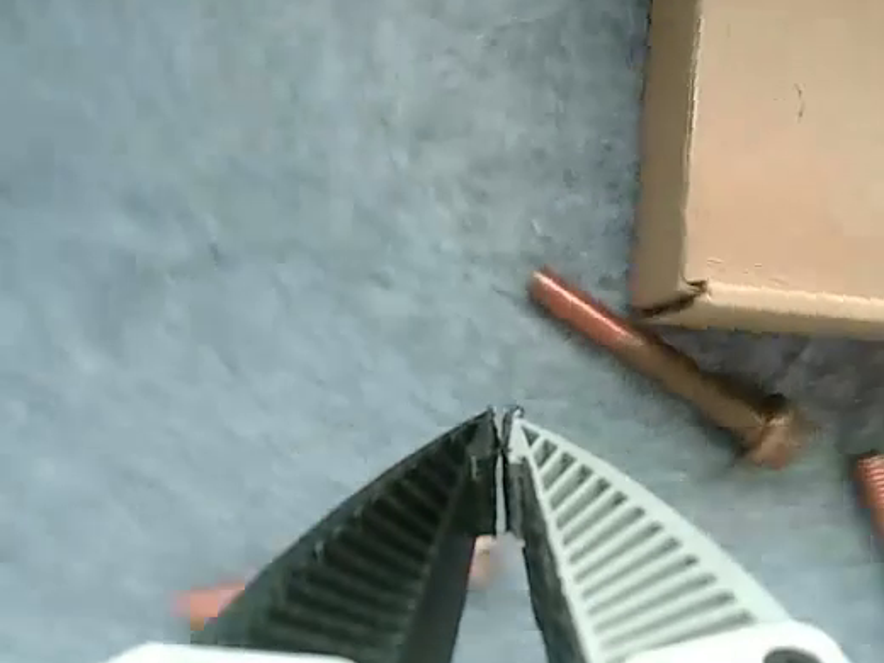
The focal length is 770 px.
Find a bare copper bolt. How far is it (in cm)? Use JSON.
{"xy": [769, 427], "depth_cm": 19.2}
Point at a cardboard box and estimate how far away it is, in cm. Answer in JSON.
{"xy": [867, 114], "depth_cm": 20.7}
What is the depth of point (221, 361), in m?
0.192
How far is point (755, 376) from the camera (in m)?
0.201
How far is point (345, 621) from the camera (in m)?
0.085
